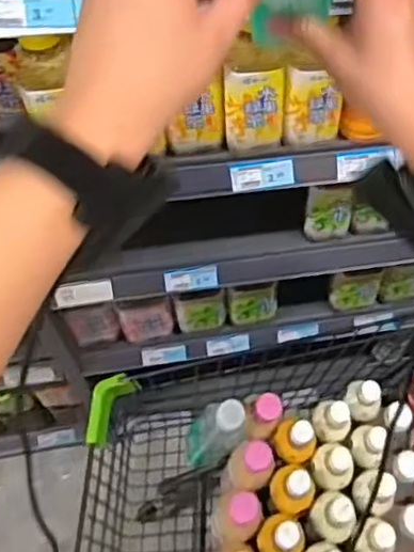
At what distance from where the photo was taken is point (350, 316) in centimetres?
128.0

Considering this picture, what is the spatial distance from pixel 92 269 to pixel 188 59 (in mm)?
730

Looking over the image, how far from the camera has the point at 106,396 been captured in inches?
39.46

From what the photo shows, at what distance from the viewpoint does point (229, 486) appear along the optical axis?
1.073 m

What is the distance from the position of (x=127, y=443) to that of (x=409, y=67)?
0.927m

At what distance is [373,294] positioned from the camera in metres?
1.219

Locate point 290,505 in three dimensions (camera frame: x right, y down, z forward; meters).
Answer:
(0.130, 0.320, 1.010)

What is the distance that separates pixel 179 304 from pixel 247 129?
49.2cm

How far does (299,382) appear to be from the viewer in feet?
3.712

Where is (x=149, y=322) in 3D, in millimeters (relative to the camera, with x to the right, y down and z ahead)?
(-91, 71, 1175)

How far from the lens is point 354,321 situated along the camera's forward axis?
126.8cm

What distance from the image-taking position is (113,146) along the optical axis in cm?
29.5

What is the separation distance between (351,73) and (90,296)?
2.351ft

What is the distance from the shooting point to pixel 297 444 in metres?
1.019

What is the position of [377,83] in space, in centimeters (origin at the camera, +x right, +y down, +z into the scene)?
(10.6, -11.8, 36.9)

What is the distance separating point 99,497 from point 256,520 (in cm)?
22.5

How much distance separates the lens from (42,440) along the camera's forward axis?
160.6 cm
